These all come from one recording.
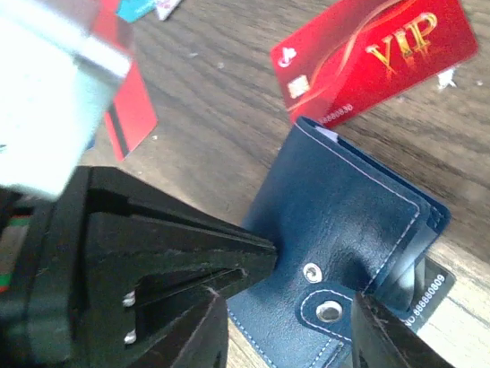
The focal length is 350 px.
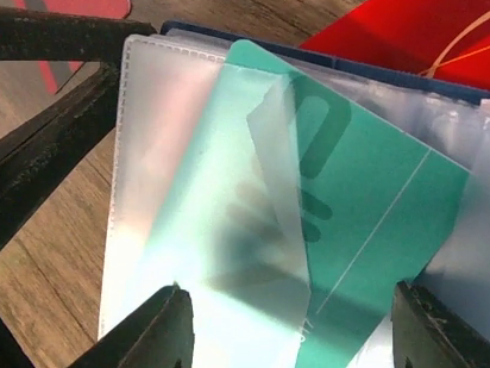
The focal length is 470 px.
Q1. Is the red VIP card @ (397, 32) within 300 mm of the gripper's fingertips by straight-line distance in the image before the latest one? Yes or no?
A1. yes

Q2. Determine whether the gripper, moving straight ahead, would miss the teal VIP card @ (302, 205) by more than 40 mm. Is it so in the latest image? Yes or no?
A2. no

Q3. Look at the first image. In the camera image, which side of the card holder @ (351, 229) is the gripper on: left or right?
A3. left

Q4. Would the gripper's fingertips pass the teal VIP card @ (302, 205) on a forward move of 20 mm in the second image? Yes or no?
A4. yes

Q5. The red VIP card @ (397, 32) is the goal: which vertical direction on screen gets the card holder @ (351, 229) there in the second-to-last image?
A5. up

